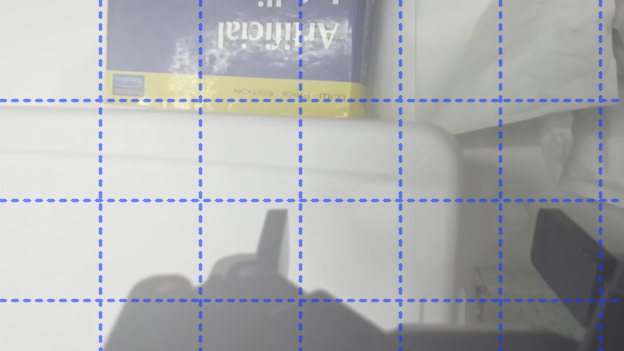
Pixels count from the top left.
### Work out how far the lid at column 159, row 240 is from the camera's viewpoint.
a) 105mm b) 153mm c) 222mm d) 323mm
c

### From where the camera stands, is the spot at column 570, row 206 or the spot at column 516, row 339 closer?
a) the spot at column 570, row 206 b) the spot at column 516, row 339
b

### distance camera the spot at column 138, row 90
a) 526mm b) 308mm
b

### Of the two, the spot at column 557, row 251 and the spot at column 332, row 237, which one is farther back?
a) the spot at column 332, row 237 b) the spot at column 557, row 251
a

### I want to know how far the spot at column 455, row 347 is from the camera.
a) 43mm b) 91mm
b

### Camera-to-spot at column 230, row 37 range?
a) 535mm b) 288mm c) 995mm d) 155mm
b

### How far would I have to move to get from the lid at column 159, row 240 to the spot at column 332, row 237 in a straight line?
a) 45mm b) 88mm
b

